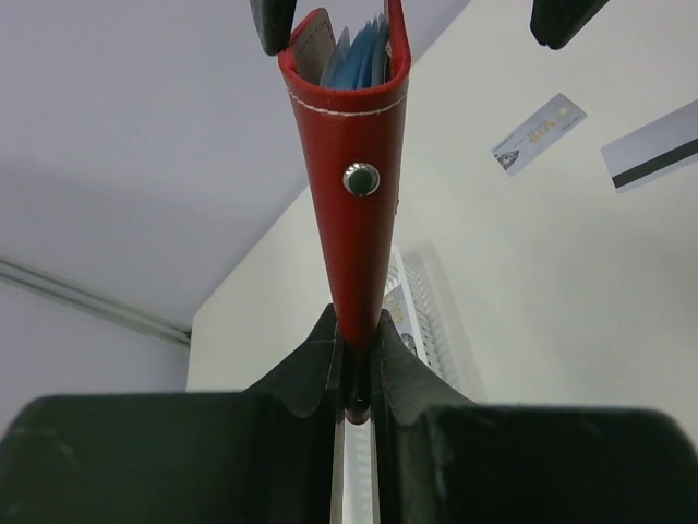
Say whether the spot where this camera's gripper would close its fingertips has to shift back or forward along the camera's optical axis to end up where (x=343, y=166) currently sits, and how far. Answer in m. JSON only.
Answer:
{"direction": "back", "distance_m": 0.077}

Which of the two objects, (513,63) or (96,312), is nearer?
(513,63)

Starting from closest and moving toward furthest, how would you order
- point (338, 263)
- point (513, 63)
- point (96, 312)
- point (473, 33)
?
point (338, 263) < point (513, 63) < point (473, 33) < point (96, 312)

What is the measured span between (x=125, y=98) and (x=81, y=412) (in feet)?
2.332

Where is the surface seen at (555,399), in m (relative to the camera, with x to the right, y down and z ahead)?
(0.140, 0.095, 0.295)

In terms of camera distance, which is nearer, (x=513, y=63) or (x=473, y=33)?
(x=513, y=63)

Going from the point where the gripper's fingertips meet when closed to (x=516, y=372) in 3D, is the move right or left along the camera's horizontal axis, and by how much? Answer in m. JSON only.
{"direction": "right", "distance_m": 0.123}

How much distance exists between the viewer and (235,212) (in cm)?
77.6

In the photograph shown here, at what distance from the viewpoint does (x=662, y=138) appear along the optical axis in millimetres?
324

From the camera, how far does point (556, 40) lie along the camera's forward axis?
12.4 centimetres

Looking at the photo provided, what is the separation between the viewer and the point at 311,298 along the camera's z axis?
23.24 inches

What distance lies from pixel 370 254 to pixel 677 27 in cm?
43.1

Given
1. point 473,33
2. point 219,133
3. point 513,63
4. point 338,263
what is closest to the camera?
point 338,263

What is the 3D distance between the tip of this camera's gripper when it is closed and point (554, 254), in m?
0.257

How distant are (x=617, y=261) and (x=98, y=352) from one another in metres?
0.818

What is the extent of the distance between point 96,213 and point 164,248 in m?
0.124

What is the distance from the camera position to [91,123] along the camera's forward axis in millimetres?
629

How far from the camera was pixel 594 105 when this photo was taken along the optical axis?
1.264ft

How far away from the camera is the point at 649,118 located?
33.9 cm

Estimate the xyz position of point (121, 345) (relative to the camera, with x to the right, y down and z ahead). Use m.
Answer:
(-0.446, 0.158, 0.810)

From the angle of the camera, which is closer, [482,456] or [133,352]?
[482,456]

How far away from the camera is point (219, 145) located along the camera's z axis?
694mm

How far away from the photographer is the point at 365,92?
2.56 inches

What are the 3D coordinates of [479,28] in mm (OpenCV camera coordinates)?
(174, -325, 588)

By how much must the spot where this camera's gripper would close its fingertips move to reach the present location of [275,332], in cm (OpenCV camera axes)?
(-11.6, 8.2, 47.1)

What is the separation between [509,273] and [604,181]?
10.5 cm

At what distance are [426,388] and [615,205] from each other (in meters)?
0.319
